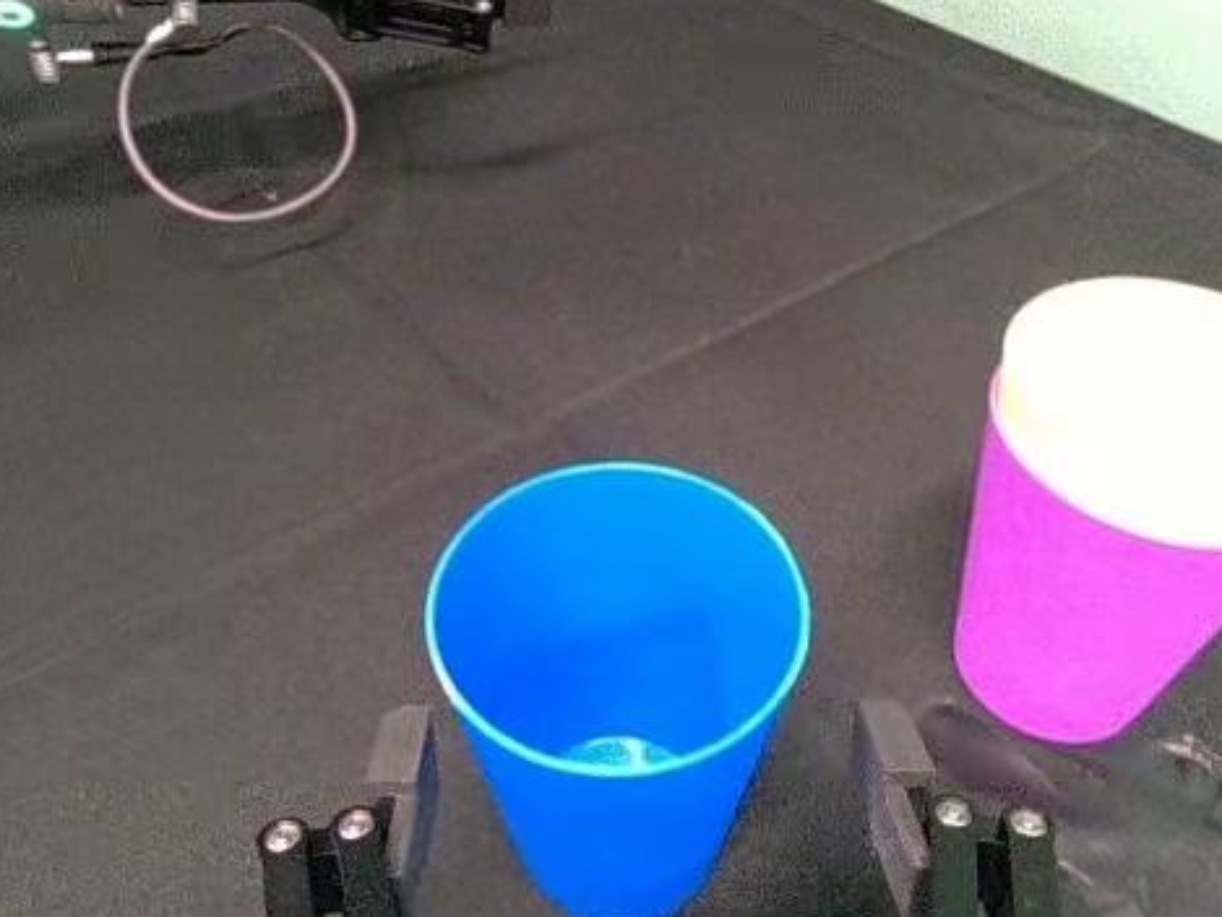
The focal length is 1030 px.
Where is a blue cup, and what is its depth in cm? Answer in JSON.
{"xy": [621, 655], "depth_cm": 22.4}
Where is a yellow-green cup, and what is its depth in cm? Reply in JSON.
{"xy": [1186, 410], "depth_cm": 18.7}
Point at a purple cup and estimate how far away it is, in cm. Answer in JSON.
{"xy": [1090, 603], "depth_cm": 19.7}
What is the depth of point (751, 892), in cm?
21.5
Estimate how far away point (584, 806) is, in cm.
15.7
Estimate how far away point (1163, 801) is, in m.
0.227
